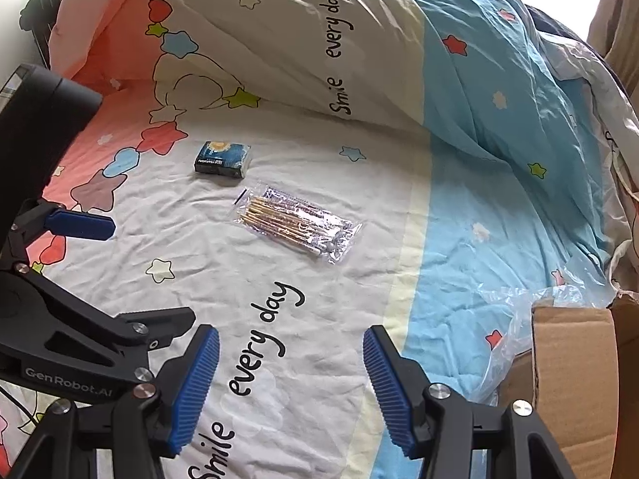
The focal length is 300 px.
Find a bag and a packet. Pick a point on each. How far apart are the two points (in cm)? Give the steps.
Bag: pixel (297, 223), depth ~ 32.0 cm
Packet: pixel (222, 158), depth ~ 34.6 cm
Offset across the image ~ 12.3 cm
Depth offset = 34.6 - 32.0 = 2.6 cm
Total distance = sqrt(offset across the image**2 + depth offset**2) = sqrt(12.3**2 + 2.6**2) = 12.6 cm
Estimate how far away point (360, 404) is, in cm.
23.5
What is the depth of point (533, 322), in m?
0.127
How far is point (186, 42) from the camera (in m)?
0.375
